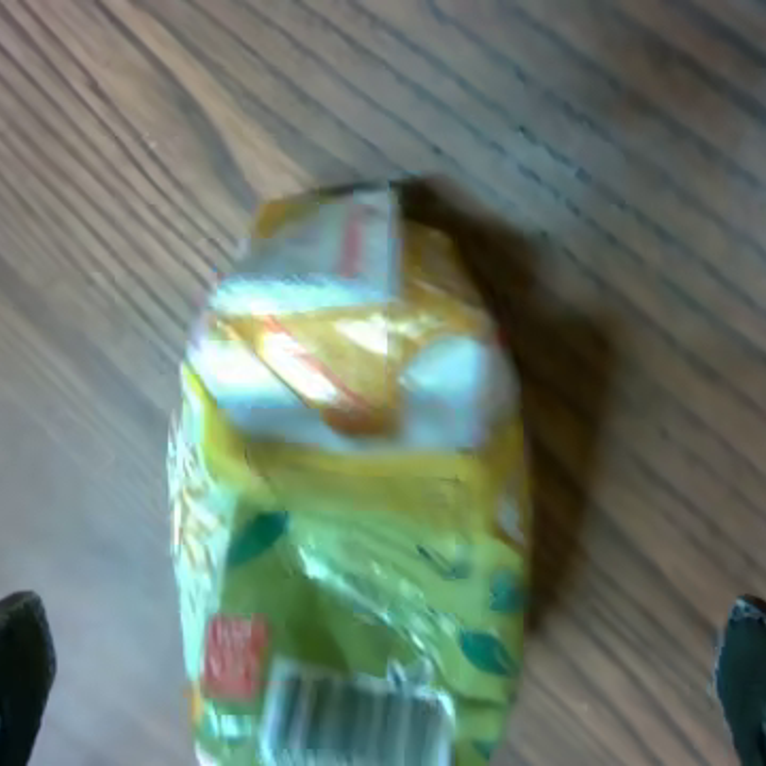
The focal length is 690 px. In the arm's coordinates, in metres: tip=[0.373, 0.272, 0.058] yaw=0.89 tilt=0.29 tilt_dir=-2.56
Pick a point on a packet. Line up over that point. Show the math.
Packet: pixel (347, 490)
Spot straight below the gripper: (415, 548)
Offset right in the image: about -0.011 m
Offset up in the image: about 0.010 m
Image right, in the arm's axes = (cos(yaw), sin(yaw)) = (cos(0.89), sin(0.89)) = (0.629, 0.777)
Image up, in the arm's axes = (-sin(yaw), cos(yaw)) = (-0.777, 0.629)
Move = offset right * image right + offset up * image up = -0.011 * (0.629, 0.777) + 0.010 * (-0.777, 0.629) = (-0.015, -0.002) m
New position = tip + move = (0.373, 0.272) + (-0.015, -0.002) = (0.358, 0.270) m
Distance to move = sqrt((-0.015)^2 + (-0.002)^2) = 0.015 m
Lined up already (within 0.02 m)? 0.015 < 0.02, so yes
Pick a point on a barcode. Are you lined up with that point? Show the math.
Barcode: pixel (347, 715)
Spot straight below the gripper: (415, 548)
Offset right in the image: about -0.009 m
Offset up in the image: about -0.028 m
Image right, in the arm's axes = (cos(yaw), sin(yaw)) = (cos(0.89), sin(0.89)) = (0.629, 0.777)
Image up, in the arm's axes = (-sin(yaw), cos(yaw)) = (-0.777, 0.629)
Move = offset right * image right + offset up * image up = -0.009 * (0.629, 0.777) + (-0.028) * (-0.777, 0.629) = (0.016, -0.025) m
New position = tip + move = (0.373, 0.272) + (0.016, -0.025) = (0.389, 0.247) m
Distance to move = sqrt(0.016^2 + (-0.025)^2) = 0.030 m
Lined up (within 0.02 m)? 0.030 >= 0.02, so no
